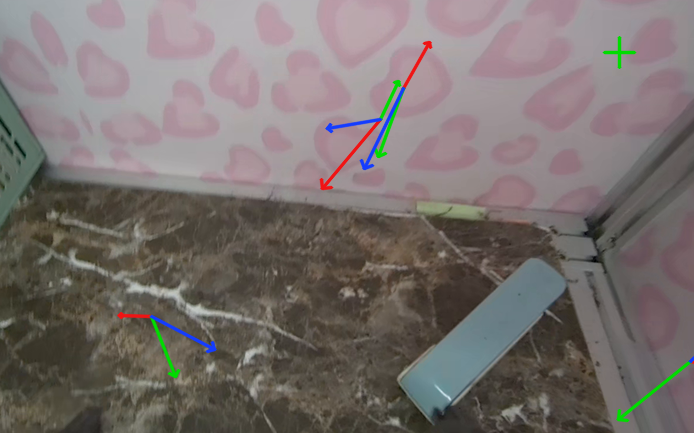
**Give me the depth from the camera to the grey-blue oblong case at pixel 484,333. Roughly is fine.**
33 centimetres

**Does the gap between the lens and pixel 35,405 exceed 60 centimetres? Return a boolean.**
False

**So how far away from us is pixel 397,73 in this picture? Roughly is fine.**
37 centimetres

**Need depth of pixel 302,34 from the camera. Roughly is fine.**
34 centimetres

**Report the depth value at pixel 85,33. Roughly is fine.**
33 centimetres

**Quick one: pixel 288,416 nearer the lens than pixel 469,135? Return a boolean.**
True

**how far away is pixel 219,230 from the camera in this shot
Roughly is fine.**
42 centimetres

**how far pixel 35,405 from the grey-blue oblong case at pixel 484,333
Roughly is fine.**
38 centimetres

